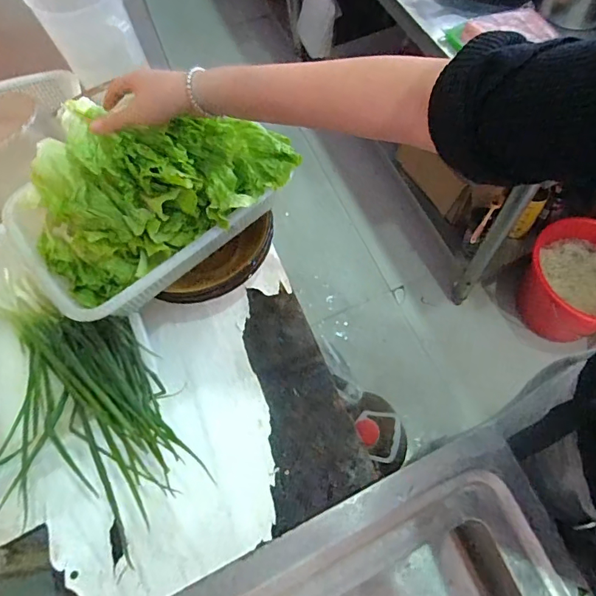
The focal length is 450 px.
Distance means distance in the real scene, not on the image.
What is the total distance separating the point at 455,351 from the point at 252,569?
1023 mm

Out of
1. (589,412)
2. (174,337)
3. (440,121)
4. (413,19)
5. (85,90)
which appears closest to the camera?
(440,121)

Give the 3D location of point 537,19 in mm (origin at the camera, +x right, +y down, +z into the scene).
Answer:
(478, -557, 770)

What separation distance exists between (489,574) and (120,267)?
0.64 metres

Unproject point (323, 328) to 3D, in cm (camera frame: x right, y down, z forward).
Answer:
(8.5, 8.1, 140.3)

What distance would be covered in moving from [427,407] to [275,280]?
91.8 cm

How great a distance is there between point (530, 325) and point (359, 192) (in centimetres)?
70.6

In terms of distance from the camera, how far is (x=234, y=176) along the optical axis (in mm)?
529

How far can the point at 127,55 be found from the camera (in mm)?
686

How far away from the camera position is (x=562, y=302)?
1130 mm

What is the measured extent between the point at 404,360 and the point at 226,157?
1.05 m

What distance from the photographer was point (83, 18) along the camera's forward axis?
2.087 feet

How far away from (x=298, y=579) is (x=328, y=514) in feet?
0.21

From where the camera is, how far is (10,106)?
714mm

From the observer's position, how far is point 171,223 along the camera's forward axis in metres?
0.50

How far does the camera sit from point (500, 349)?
1.37m

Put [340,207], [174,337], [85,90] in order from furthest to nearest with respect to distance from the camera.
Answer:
1. [340,207]
2. [85,90]
3. [174,337]

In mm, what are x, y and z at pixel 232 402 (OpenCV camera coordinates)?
(-77, 123, 599)

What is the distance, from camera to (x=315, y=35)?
4.552ft

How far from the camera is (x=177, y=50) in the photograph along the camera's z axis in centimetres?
172.5

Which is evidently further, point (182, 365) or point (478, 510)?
point (182, 365)

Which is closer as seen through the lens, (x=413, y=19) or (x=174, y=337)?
(x=174, y=337)

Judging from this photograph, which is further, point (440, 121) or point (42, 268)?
point (42, 268)
